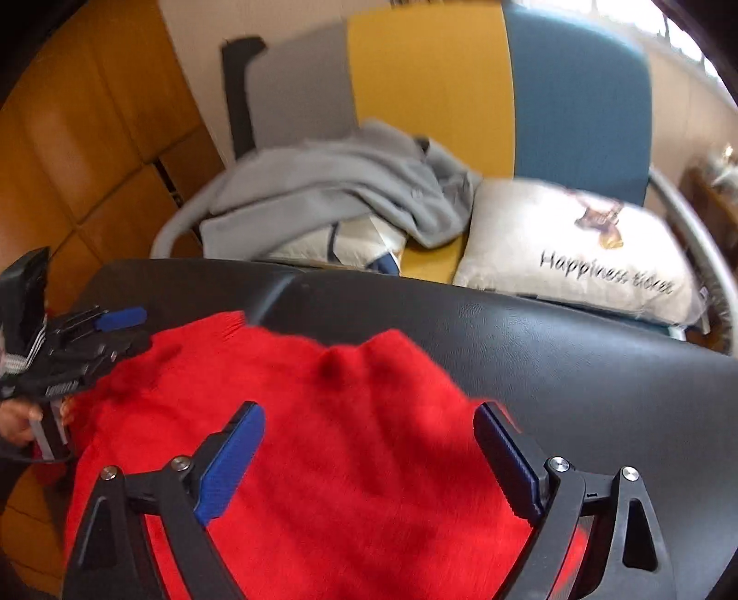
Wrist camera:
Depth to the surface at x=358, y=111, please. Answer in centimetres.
54.8 cm.
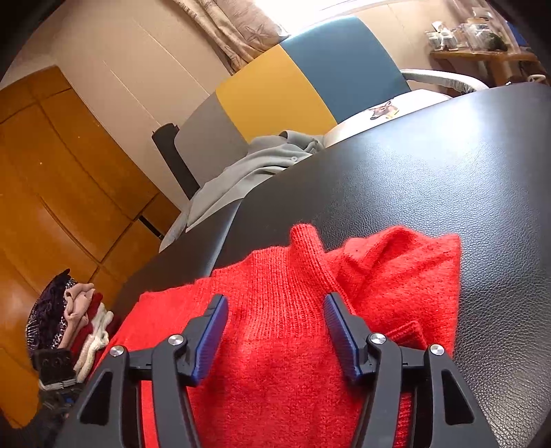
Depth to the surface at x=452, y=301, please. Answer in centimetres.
7.6 cm.
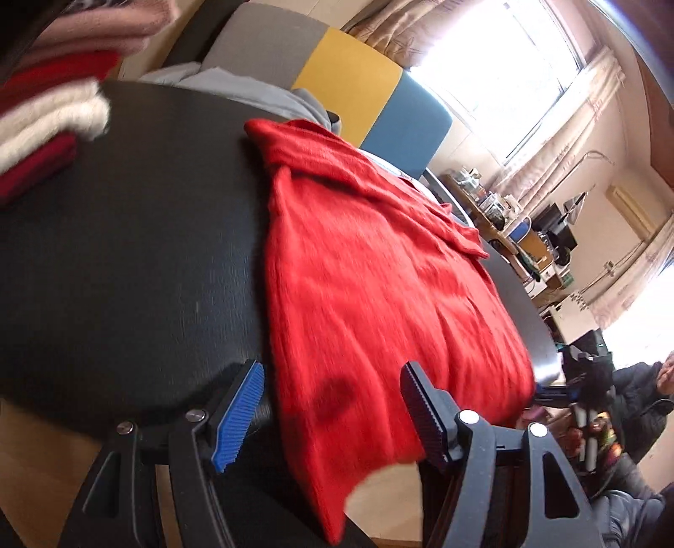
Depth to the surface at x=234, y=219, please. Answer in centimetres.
19.0 cm.
